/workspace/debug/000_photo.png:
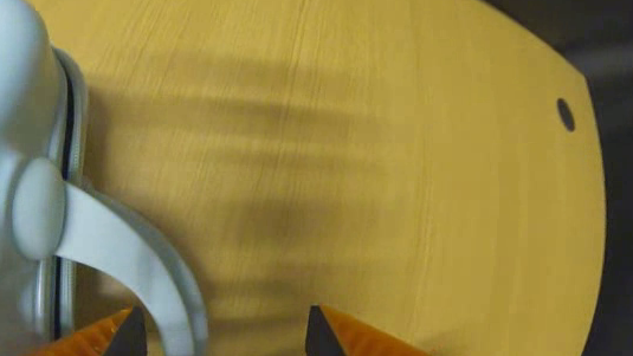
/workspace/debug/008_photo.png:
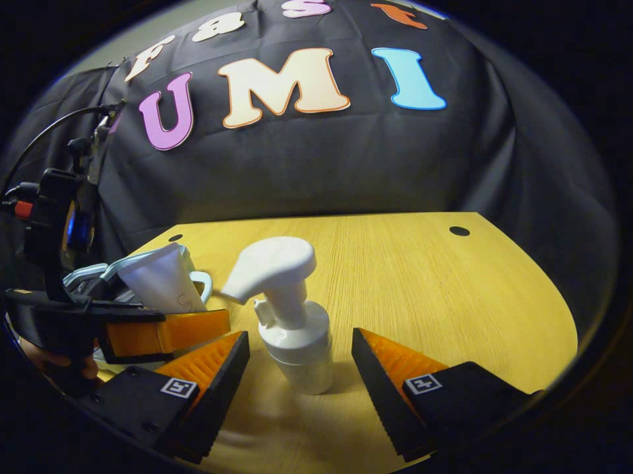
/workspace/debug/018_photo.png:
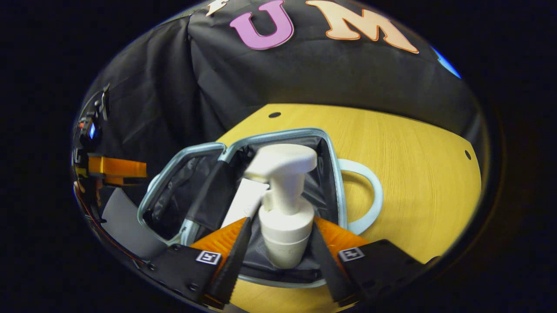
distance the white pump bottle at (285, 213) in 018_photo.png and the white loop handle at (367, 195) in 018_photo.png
8.2 in.
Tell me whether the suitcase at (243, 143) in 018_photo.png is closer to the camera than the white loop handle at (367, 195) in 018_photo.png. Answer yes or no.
No.
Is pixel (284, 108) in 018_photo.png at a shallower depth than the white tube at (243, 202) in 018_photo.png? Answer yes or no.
No.
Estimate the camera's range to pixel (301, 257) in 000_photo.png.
9.5 in.
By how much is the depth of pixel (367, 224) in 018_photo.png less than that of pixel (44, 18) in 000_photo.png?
1.3 in.
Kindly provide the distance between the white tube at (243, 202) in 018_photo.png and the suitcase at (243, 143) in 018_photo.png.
6.2 in.
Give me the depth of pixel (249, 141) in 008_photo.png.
20.6 in.
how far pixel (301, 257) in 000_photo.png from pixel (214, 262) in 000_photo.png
2.2 in.
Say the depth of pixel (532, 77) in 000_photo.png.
16.7 in.
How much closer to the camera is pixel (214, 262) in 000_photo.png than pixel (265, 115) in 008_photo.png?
10.6 in.
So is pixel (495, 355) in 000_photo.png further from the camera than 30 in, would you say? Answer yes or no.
No.
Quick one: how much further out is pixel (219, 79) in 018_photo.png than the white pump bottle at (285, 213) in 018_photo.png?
18.2 in.
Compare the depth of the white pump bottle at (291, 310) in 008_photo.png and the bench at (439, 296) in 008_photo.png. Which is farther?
The bench.
